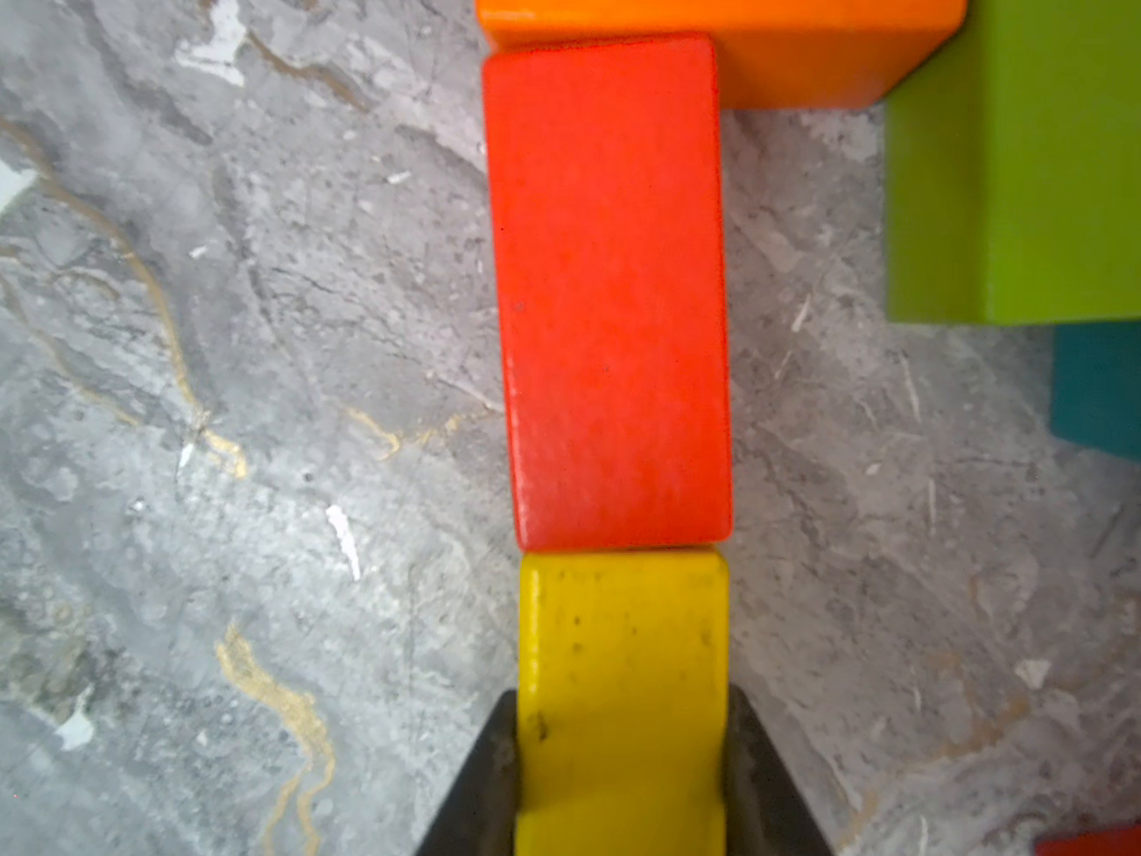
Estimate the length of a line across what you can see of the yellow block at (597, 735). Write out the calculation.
Real span ≈ 2.7 cm
Opposite edges: (519, 734), (724, 737)
Span in pixels = sqrt((724 - 519)^2 + (737 - 734)^2) = 205 px
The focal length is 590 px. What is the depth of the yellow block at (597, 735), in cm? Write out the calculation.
Distance = focal length * real span / span in pixels = 590 * 2.7 / 205 = 7.8 cm
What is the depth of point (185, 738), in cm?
11.4
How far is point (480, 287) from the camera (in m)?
0.104
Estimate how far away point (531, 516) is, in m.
0.076
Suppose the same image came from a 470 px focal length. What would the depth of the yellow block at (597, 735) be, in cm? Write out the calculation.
Distance = focal length * real span / span in pixels = 470 * 2.7 / 205 = 6.2 cm
